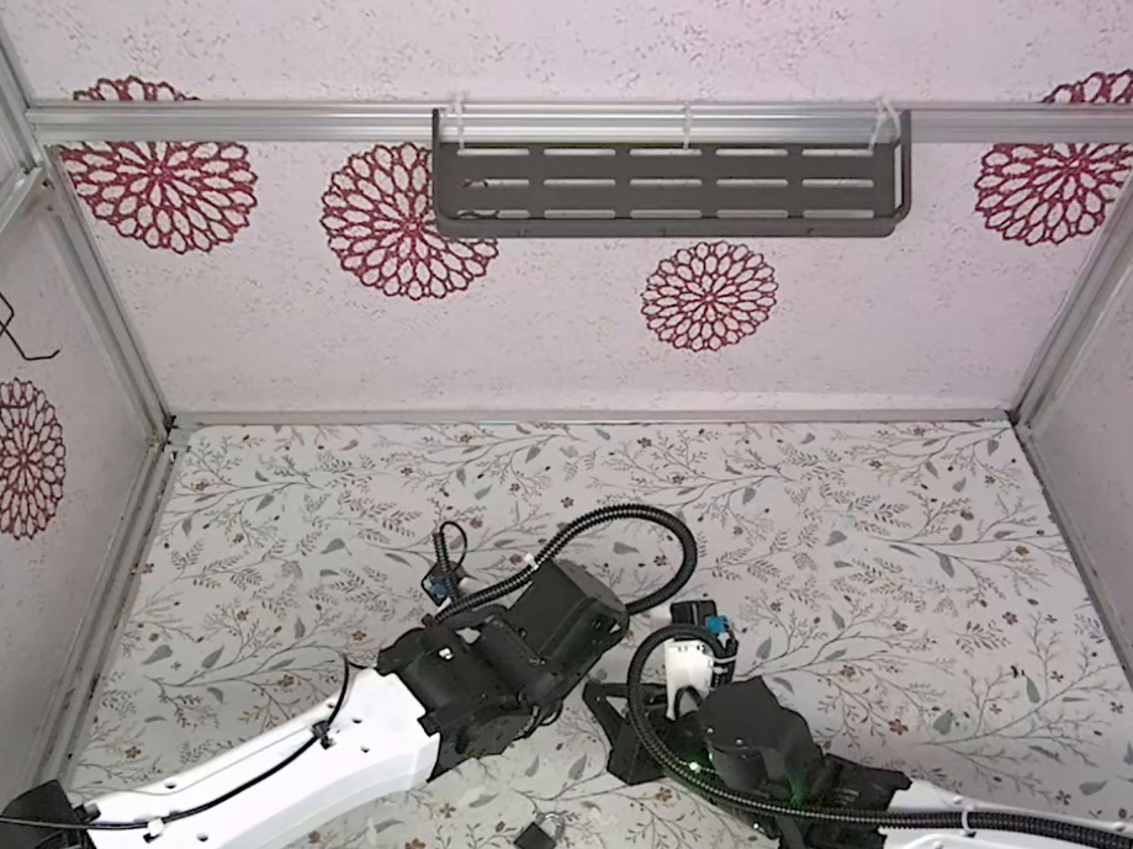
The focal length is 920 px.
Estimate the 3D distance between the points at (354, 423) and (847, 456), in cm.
65.4
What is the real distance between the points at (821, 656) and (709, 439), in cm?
34.7
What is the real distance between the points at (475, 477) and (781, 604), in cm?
41.0
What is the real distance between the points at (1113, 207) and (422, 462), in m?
0.87
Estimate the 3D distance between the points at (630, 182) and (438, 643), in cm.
58.9
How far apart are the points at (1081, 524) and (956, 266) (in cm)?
37.0
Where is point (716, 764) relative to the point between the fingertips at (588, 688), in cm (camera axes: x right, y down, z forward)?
8.2, 1.9, -17.0
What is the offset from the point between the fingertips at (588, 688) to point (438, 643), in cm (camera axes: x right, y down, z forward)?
-10.3, -7.4, -23.3
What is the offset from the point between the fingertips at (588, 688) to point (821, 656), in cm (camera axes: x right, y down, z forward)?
26.3, 0.5, 20.3
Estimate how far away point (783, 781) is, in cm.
61.3
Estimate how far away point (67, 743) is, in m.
0.96
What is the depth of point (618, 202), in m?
0.95
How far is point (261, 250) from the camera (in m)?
1.08
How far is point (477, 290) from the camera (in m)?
1.13
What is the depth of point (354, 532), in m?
1.12
